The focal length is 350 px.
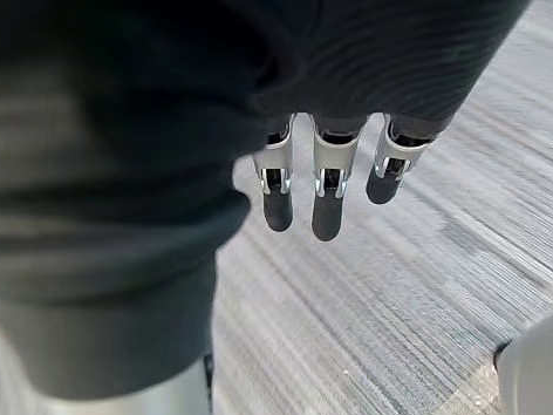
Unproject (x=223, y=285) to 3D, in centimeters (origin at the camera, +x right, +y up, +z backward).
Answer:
(-9.6, -14.1, -62.9)

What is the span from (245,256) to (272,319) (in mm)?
125

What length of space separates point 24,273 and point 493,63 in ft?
1.998

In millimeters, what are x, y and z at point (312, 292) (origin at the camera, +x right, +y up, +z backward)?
(55, -132, -531)

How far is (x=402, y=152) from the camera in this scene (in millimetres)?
132

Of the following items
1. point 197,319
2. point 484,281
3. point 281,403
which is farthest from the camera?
point 281,403

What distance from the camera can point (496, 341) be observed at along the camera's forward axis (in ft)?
1.274

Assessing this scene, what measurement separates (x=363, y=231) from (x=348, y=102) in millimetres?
467

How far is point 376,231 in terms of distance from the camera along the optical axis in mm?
506

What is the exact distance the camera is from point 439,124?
4.19 inches

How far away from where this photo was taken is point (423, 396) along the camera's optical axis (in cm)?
41.0

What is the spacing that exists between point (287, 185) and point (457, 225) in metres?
0.384

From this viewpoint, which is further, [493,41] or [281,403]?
[281,403]

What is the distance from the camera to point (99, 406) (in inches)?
2.03

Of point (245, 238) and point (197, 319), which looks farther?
point (245, 238)

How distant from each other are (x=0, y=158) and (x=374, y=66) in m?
0.053

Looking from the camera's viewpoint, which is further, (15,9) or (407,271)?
(407,271)

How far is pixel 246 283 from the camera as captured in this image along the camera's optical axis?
1.974 ft

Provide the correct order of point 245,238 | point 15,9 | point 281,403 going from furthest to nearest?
point 245,238 → point 281,403 → point 15,9

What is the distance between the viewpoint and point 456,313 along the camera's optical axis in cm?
42.0

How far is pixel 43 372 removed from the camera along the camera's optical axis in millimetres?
51

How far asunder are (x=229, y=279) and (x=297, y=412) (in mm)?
246

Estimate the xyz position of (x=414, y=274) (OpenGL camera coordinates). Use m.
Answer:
(0.187, -0.092, -0.460)
